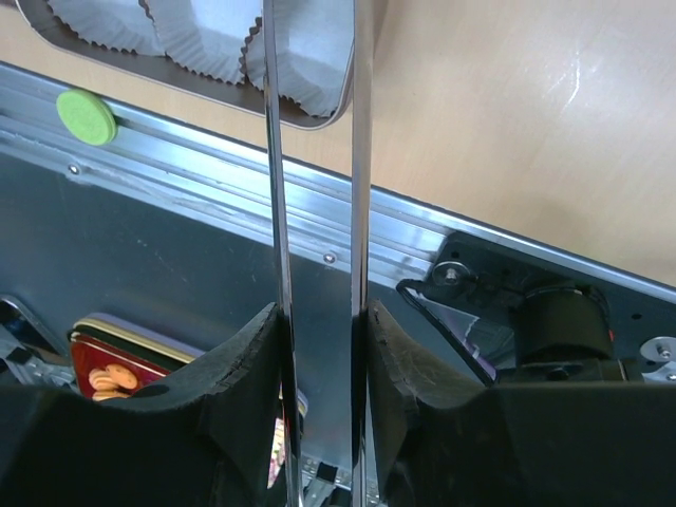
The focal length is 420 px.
is point <433, 316> further away than 6 inches from cam
Answer yes or no. yes
Work out whether point <506, 160> or point <162, 327> is the more distant one. Tell me briefly. Point <162, 327> is farther.
Depth estimate for point <536, 224>, please. I need it in inches. A rough figure will do. Tell me briefly. 11 inches from the camera.
Give me the depth of point <640, 212>. I need it in inches. A rough figure will do. Tell me briefly. The depth is 10 inches.
Find the depth of point <78, 47>. I need it in inches. A rough figure will do. Tell me briefly. It's 9 inches away.
What's the distance to point <544, 369> from the camera position? I need it in inches. A rough figure will do. Tell me briefly. Close to 9 inches.
